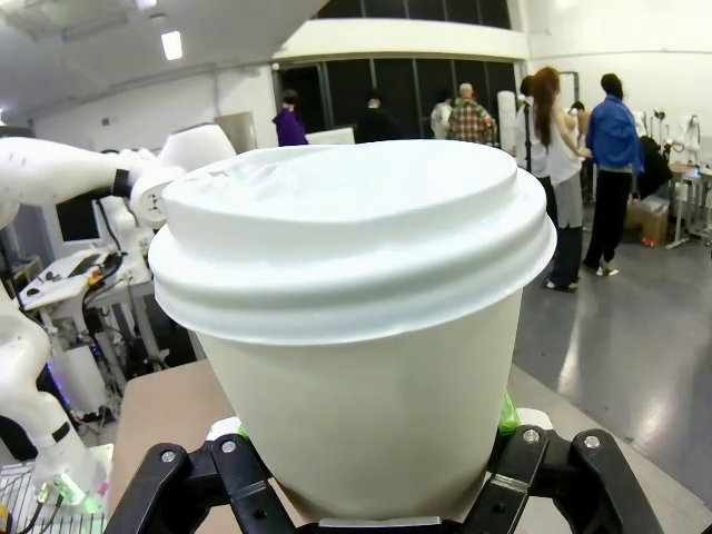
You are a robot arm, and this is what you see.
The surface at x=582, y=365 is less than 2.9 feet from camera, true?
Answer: No
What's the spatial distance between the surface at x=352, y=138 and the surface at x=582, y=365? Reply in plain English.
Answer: Just about 14.1 feet.
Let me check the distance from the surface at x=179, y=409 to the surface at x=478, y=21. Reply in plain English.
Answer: approx 25.2 feet
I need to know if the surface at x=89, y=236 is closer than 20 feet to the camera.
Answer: Yes
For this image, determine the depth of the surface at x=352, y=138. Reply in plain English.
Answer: I'd estimate 17.5 feet.
